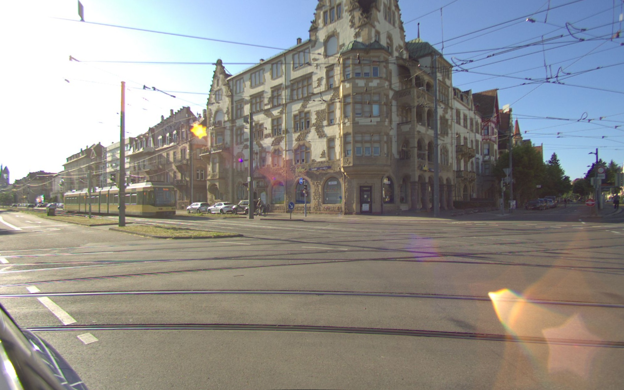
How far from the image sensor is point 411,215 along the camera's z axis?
27251mm

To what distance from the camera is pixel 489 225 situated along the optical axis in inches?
648

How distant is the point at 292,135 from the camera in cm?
3712

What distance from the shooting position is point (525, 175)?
164 ft

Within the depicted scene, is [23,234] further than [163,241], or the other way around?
[23,234]

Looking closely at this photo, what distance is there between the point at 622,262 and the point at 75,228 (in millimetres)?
22750

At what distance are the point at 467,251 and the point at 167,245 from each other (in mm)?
8942

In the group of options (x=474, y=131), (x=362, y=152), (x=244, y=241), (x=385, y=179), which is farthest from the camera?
(x=474, y=131)

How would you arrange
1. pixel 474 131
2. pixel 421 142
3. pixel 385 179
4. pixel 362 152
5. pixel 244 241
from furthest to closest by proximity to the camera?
pixel 474 131
pixel 421 142
pixel 385 179
pixel 362 152
pixel 244 241

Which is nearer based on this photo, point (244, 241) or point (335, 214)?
point (244, 241)

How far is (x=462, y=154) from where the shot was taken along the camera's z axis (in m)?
48.9

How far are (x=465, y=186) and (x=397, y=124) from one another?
2428 cm

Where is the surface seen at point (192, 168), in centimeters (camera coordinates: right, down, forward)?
(-1911, -415, 5392)

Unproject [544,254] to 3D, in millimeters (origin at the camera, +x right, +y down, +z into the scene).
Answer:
(5851, 1454, 7981)

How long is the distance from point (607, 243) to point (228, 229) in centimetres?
1432

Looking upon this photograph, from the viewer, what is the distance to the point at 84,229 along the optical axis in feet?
58.4

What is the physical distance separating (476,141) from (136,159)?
6824 centimetres

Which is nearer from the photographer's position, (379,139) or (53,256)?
(53,256)

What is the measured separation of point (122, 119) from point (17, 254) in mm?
13045

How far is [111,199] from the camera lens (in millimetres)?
36516

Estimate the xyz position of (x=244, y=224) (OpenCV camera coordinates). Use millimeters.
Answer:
(-3795, 1786, 19584)

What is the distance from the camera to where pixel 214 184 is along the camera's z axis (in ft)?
158

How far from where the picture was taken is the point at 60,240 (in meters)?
12.0
